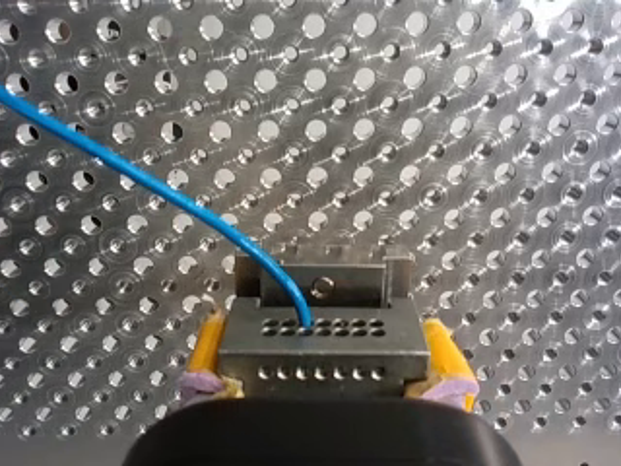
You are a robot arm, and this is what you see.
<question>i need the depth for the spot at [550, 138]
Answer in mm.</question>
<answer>245 mm</answer>
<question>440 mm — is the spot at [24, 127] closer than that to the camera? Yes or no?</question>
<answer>Yes</answer>
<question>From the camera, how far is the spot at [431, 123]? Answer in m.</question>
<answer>0.243 m</answer>
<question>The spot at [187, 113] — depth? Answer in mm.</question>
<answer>243 mm</answer>
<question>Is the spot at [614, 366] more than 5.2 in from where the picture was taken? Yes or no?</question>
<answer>Yes</answer>
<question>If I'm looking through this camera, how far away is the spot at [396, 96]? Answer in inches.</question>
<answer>9.4 in</answer>
